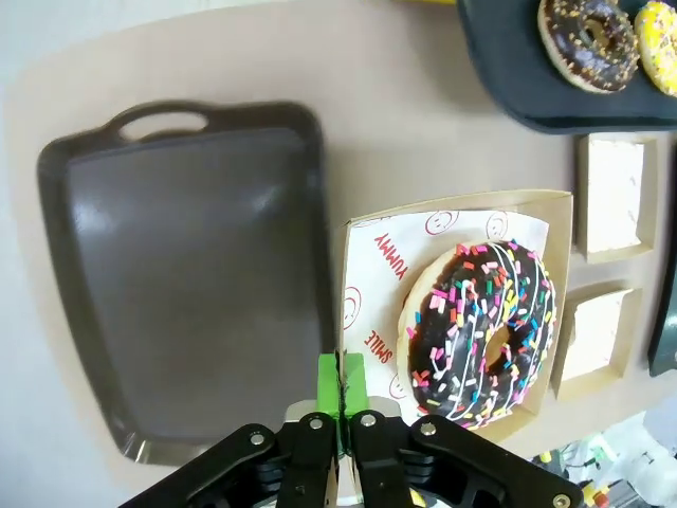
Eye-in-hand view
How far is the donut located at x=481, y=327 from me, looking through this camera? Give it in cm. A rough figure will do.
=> About 15 cm
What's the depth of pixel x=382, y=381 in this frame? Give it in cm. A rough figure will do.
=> About 16 cm
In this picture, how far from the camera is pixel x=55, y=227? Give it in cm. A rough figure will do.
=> About 31 cm
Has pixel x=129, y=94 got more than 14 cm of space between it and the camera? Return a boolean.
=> True
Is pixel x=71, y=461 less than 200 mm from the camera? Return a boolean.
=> False
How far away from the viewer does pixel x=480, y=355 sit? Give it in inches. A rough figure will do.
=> About 6 in
